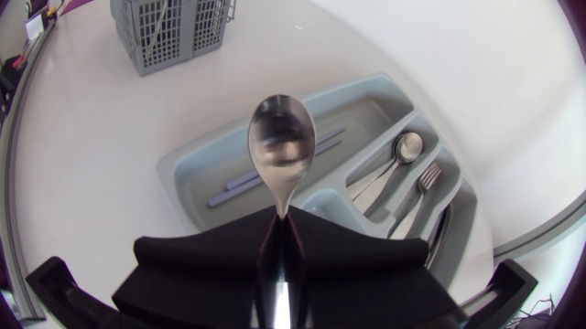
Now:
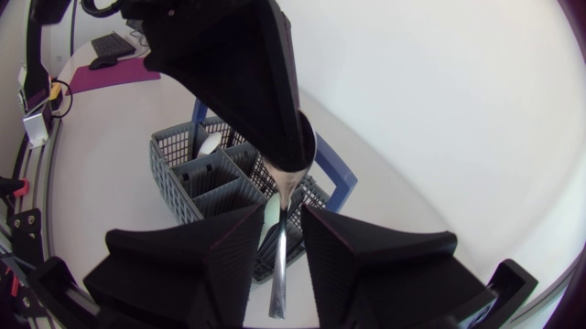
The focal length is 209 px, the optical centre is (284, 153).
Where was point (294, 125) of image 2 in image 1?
moved
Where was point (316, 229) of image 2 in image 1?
on the gripper
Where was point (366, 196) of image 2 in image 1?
[318, 39]
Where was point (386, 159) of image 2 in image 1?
[357, 31]
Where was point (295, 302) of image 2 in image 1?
[195, 83]
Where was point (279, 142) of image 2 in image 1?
moved
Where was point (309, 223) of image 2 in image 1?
on the gripper
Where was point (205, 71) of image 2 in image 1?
moved
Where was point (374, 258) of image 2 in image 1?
on the gripper
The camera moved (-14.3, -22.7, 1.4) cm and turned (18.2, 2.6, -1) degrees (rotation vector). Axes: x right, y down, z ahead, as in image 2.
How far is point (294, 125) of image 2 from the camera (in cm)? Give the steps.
Same point in image 1: it moved, so can't triangulate
Depth by eye: about 8.4 cm
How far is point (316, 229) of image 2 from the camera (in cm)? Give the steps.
Same point in image 1: it moves with the camera, so can't triangulate
Depth by eye: about 7.9 cm
